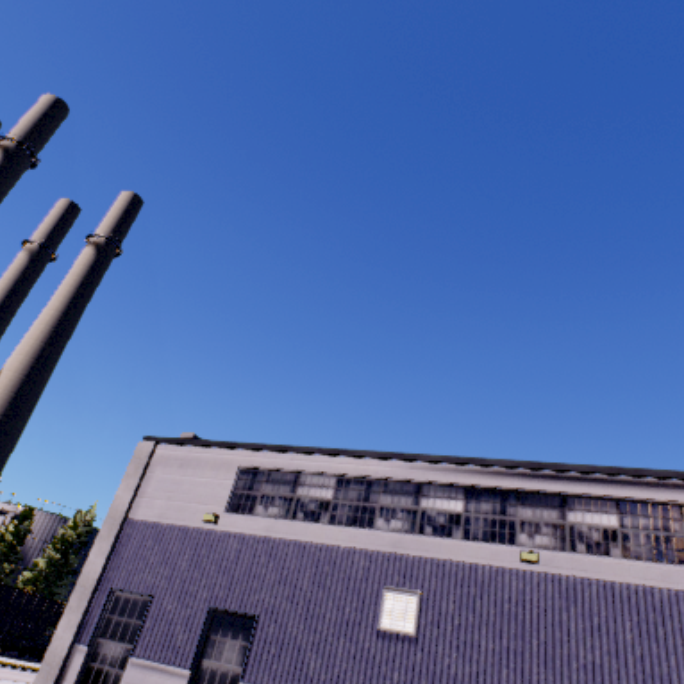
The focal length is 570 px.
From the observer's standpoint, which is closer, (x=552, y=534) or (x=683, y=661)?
(x=683, y=661)

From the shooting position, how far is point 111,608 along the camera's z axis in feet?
59.7

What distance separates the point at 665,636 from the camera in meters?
13.1

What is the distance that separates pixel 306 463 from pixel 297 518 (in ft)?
5.33

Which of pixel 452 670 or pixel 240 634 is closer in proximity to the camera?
pixel 452 670

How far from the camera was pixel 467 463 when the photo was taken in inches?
651

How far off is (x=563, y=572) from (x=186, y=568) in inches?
417

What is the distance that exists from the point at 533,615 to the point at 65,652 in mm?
12990

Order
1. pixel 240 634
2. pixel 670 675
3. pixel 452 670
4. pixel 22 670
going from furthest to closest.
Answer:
pixel 22 670
pixel 240 634
pixel 452 670
pixel 670 675

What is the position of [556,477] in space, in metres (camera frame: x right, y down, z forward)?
(5.78, 3.64, 15.62)

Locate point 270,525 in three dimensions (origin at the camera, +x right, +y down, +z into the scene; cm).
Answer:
(-206, 541, 1769)

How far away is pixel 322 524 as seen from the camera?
56.5 feet

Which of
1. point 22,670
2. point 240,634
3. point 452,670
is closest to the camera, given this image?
point 452,670

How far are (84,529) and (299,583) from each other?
59485mm

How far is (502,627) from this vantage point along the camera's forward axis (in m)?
14.3

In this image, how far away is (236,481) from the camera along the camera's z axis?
62.3ft

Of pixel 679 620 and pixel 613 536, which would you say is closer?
pixel 679 620

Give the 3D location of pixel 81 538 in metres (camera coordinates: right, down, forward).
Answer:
(-28.61, 21.58, 67.09)

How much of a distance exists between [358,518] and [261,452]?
4.01 meters

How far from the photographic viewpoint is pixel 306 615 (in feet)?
52.5

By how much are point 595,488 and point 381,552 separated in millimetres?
5915

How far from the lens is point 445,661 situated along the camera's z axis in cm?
1433

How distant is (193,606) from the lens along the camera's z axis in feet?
56.4
